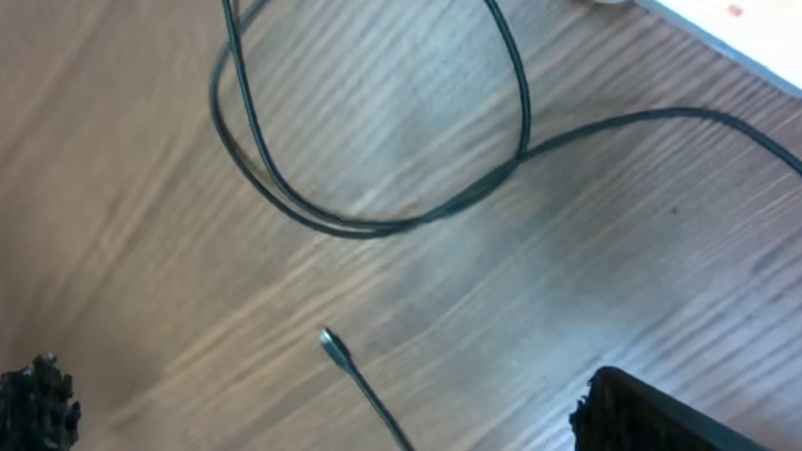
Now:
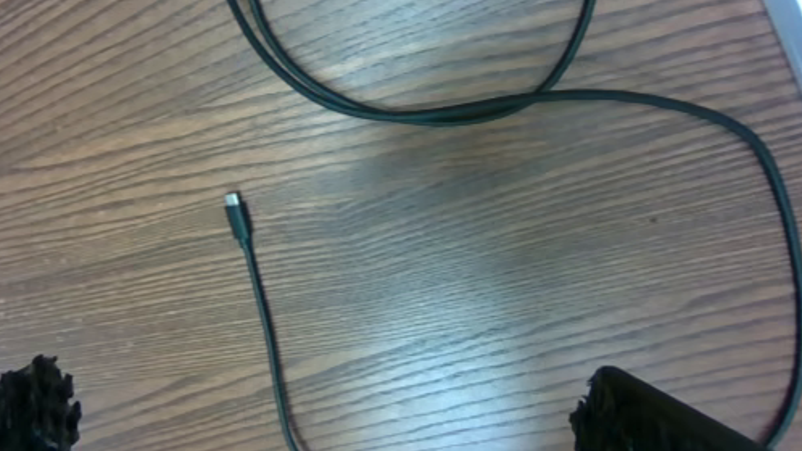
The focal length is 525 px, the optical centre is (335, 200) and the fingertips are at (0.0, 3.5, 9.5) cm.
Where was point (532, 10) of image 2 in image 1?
[483, 98]
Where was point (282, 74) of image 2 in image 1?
[317, 227]
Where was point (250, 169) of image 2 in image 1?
[328, 307]
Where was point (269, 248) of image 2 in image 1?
[370, 365]
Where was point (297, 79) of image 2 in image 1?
[330, 226]
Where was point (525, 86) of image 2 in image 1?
[507, 154]
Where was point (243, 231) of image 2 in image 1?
[343, 359]
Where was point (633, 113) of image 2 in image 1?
[603, 137]
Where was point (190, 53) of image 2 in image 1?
[252, 239]
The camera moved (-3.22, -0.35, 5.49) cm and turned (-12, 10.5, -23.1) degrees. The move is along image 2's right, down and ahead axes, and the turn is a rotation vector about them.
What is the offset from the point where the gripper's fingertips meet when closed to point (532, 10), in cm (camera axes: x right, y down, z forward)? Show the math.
Match in image 1: (483, 98)
Lens distortion: small
Corrected for the turn = (483, 98) rotated by (12, -10.5, 23.1) degrees = (440, 37)
Shift in x = 440 - 532 = -92 px
Pixels from centre = 440 - 335 = 105 px
Depth = (focal length * move right - pixels from centre * move ahead) / shift = (525 * (-3.22) - 105 * 5.49) / (-92) = (-1690.5 - 576.45) / (-92) = -2266.95 / (-92) = 24.6 cm
Right of the camera = (x - centre x) * depth / focal length = (532 - 335) * 24.6 / 525 = 9.2 cm
Down from the camera = (y - centre y) * depth / focal length = (10 - 200) * 24.6 / 525 = -8.9 cm
From the fingertips = (right, down, depth) - fingertips = (9.2, -8.9, 24.6) - (0.0, 3.5, 9.5) = (9.2, -12.4, 15.1) cm
Between the fingers? no
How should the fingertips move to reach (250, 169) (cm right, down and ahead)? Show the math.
Match in image 1: (328, 307)
Lens distortion: small
Corrected for the turn = (328, 307) rotated by (12, -10.5, 23.1) degrees = (214, 169)
Shift in x = 214 - 250 = -36 px
Pixels from centre = 214 - 335 = -121 px
Depth = (focal length * move right - pixels from centre * move ahead) / shift = (525 * (-3.22) - (-121) * 5.49) / (-36) = (-1690.5 - (-664.29)) / (-36) = -1026.21 / (-36) = 28.5 cm
Right of the camera = (x - centre x) * depth / focal length = (250 - 335) * 28.5 / 525 = -4.6 cm
Down from the camera = (y - centre y) * depth / focal length = (169 - 200) * 28.5 / 525 = -1.7 cm
From the fingertips = (right, down, depth) - fingertips = (-4.6, -1.7, 28.5) - (0.0, 3.5, 9.5) = (-4.6, -5.2, 19.0) cm
Between the fingers? no
